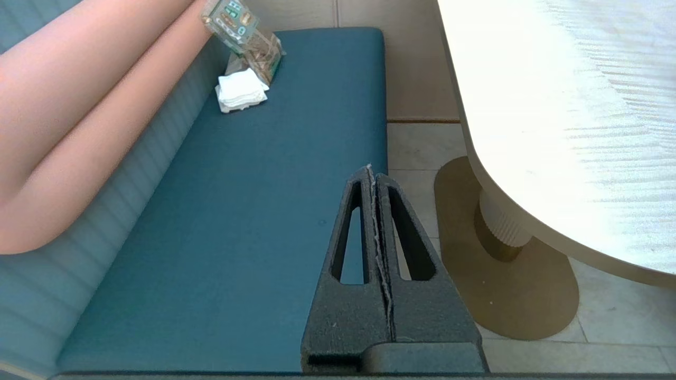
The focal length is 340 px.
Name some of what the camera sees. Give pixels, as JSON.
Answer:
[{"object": "table pedestal", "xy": [501, 237]}]

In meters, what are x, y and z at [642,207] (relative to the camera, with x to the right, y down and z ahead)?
(0.266, 0.013, 0.297)

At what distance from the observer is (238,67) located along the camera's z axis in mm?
1027

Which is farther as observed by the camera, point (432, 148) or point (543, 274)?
point (432, 148)

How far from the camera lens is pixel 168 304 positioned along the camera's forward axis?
581mm

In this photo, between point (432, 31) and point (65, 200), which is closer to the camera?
point (65, 200)

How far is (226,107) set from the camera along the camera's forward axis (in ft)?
3.04

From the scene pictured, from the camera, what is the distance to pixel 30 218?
0.44 m

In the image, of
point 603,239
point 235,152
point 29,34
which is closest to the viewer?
point 603,239

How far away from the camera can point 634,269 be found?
266 millimetres

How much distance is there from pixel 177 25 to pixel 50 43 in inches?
12.55

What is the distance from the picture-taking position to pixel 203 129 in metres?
0.90

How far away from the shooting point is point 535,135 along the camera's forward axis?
1.205 ft

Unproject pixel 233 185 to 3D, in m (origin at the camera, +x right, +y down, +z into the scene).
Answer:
(-0.233, -0.017, 0.759)

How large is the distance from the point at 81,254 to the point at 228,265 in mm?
242

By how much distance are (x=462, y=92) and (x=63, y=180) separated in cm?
55.7

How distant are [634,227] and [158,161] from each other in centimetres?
83.5

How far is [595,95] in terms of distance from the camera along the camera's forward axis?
41.3 cm
